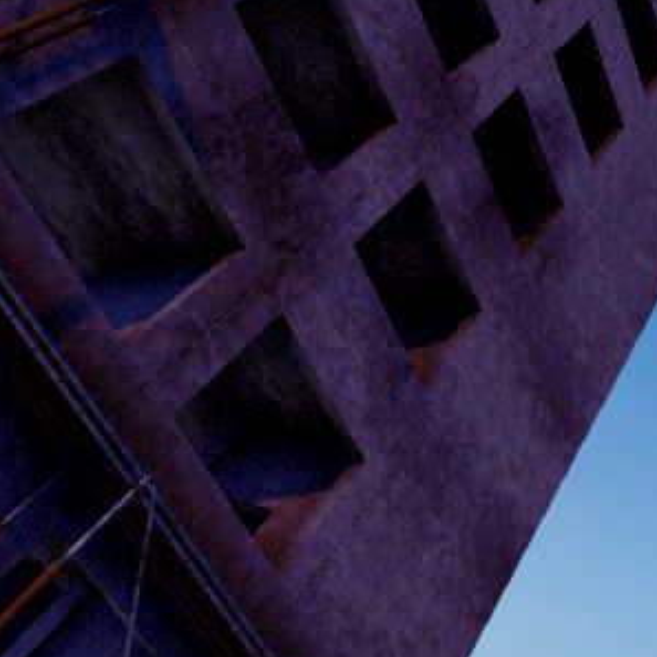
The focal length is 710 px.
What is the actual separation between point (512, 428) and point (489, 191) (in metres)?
4.67

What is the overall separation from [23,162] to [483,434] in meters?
10.2

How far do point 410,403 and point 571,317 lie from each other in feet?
18.9

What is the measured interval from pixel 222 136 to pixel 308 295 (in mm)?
2651

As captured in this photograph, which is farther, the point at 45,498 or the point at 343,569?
the point at 343,569

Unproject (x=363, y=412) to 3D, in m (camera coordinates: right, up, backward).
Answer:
(0.56, -1.27, -11.35)

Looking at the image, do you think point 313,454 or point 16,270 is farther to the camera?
point 313,454

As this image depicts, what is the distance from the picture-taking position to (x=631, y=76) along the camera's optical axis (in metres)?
18.2

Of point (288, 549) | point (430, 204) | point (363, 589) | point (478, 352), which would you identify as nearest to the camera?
point (288, 549)

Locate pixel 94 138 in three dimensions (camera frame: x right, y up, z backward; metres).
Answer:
(-3.83, 3.14, -11.25)

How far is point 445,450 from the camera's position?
12.8m

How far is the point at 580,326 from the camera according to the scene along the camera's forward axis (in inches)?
637

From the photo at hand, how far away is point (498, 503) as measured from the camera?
13905 millimetres

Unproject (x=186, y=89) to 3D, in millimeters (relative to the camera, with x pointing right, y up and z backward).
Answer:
(-1852, 3158, -8992)

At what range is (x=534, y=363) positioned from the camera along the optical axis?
48.6 feet

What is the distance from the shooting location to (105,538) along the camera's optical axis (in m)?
8.41

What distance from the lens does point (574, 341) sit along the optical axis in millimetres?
15965

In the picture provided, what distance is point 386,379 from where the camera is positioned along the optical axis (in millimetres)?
11697

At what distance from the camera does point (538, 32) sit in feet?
49.4

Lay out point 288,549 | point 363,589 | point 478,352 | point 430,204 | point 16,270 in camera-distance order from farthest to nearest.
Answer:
point 478,352 → point 430,204 → point 363,589 → point 288,549 → point 16,270

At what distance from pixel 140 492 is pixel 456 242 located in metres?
8.12

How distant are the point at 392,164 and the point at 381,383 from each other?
3.66 m
